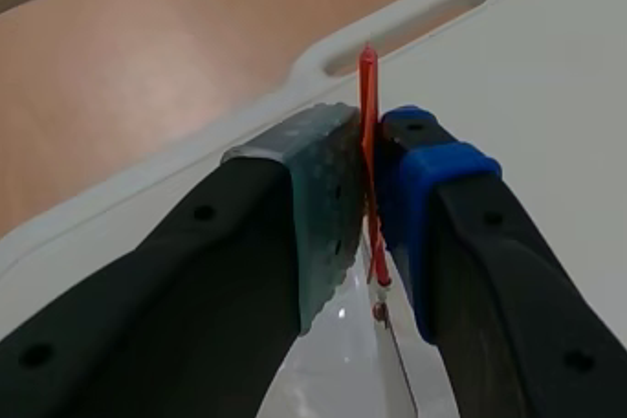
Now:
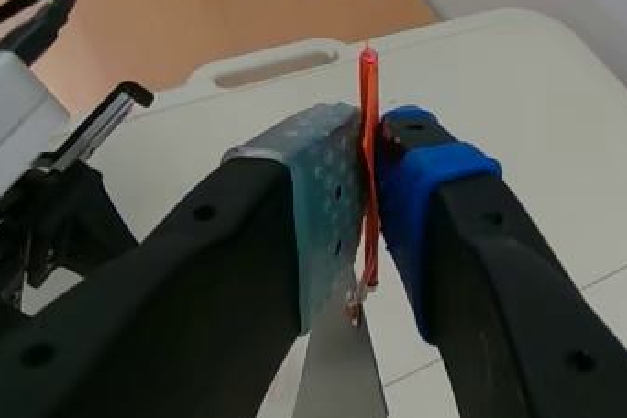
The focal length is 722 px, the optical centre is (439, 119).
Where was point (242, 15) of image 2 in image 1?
out of view
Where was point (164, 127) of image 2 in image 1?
hidden
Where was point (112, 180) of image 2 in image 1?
hidden
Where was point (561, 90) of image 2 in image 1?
out of view
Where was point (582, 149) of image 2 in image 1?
out of view
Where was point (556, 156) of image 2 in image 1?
out of view
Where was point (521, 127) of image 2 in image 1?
out of view
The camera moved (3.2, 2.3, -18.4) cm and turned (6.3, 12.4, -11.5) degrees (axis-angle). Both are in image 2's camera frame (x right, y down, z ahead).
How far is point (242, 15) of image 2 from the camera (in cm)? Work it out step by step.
Same point in image 1: out of view, so can't triangulate
Estimated depth ≈ 93.1 cm
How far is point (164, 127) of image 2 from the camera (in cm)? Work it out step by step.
Same point in image 1: hidden, so can't triangulate
Estimated depth ≈ 52.5 cm
